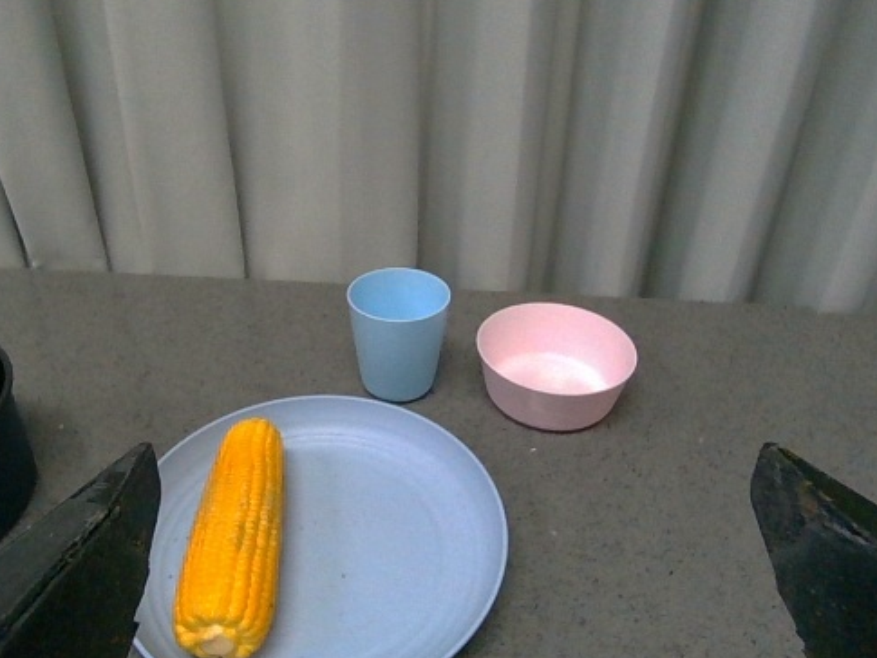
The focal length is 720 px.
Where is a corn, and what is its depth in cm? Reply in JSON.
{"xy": [226, 590], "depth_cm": 35.8}
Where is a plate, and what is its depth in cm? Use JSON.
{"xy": [395, 517], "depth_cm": 45.3}
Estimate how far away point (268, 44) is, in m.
0.62
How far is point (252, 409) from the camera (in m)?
0.50
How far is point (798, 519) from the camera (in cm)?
8.9
